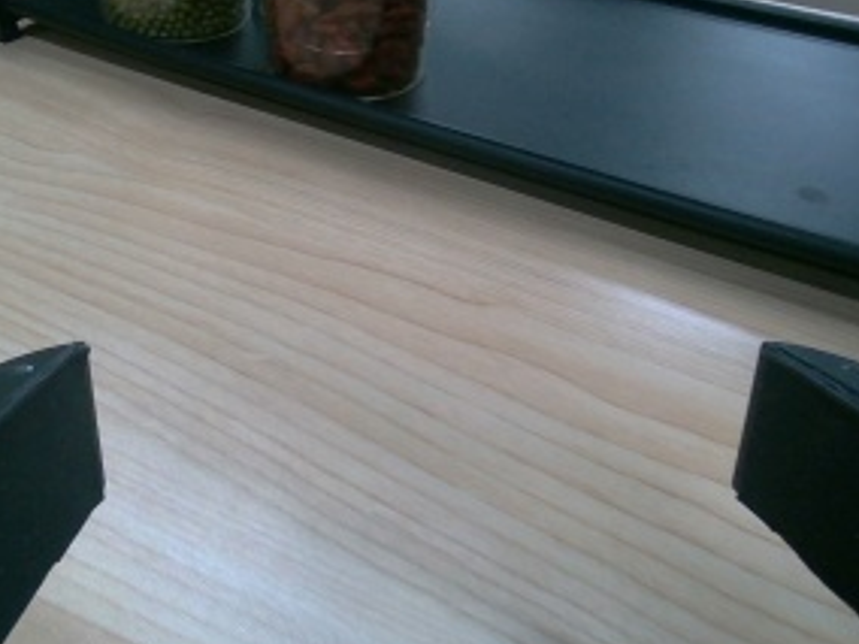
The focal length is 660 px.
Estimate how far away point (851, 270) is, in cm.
18.5
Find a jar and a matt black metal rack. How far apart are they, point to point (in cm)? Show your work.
Jar: pixel (343, 4), depth ≈ 22.7 cm
Matt black metal rack: pixel (775, 131), depth ≈ 24.0 cm
Offset in the image plane ≈ 16.4 cm
Depth offset = 24.0 - 22.7 = 1.3 cm
Total distance = sqrt(offset in the image plane^2 + depth offset^2) = sqrt(16.4^2 + 1.3^2) = 16.5 cm
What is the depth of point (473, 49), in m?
0.279
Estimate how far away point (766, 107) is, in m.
0.254
